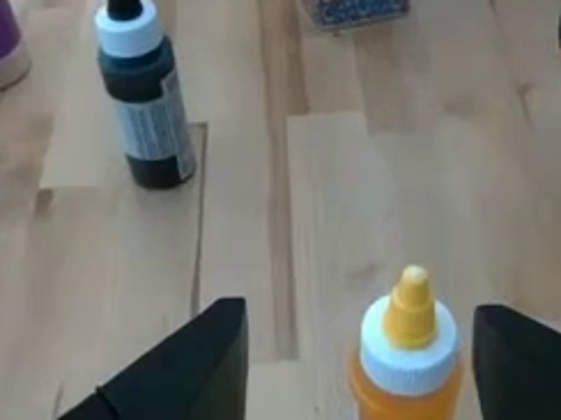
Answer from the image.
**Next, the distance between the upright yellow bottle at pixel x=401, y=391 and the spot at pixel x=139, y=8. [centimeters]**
about 20.2 centimeters

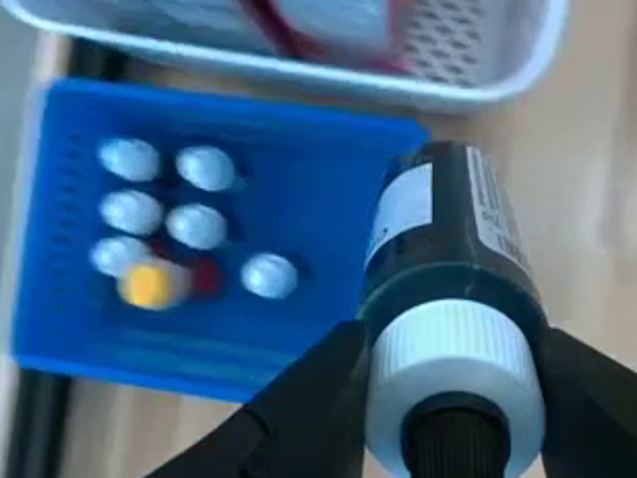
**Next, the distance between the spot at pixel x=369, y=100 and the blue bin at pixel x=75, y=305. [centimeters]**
about 15.4 centimeters

